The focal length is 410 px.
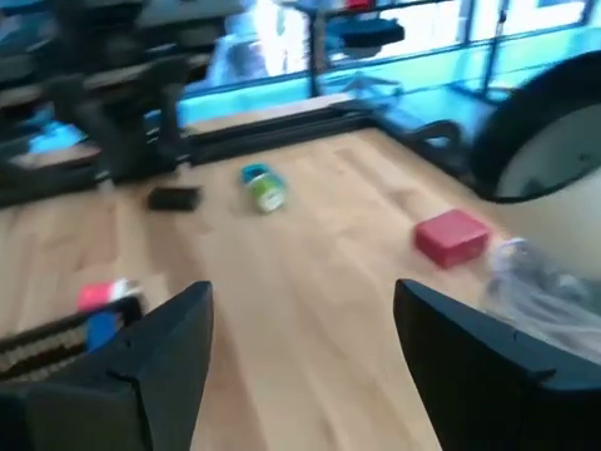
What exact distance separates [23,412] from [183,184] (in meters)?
0.520

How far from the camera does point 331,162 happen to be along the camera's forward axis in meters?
0.563

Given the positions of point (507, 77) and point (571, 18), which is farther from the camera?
point (571, 18)

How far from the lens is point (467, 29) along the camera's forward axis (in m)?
3.737

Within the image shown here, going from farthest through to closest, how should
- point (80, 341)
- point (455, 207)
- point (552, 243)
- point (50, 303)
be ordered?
point (455, 207) > point (50, 303) > point (80, 341) > point (552, 243)

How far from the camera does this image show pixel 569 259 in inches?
10.23

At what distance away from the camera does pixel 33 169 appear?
0.512 m

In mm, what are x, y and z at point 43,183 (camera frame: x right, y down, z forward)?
(-339, -55, 510)

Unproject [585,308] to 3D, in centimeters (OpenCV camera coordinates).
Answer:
(18.7, 5.5, 27.8)

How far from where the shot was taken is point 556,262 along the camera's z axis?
27.3 cm

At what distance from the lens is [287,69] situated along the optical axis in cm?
337.6

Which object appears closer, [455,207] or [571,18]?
[455,207]

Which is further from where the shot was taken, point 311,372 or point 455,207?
point 455,207

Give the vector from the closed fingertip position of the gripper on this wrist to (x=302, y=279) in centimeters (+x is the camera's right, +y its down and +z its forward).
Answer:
(-0.2, 3.2, 26.6)

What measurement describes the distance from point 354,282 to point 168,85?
0.231 metres

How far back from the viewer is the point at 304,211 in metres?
0.467

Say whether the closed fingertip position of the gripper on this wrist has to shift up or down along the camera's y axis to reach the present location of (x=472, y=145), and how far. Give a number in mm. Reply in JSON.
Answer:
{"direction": "up", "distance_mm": 74}

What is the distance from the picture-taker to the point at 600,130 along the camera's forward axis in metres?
0.281

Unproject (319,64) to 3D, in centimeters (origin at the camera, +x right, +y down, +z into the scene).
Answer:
(11.6, -99.5, 252.1)

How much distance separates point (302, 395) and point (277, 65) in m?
3.386

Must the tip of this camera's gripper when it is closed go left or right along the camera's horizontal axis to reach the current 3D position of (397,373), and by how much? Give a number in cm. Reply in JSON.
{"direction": "right", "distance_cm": 6.5}

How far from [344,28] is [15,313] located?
277.0 cm

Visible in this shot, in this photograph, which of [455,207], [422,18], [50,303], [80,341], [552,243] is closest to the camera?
[552,243]

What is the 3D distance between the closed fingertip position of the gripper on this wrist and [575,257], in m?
0.217

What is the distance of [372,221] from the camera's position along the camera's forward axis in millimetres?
448

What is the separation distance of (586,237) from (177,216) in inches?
15.20

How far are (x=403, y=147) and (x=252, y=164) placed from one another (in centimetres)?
22.1
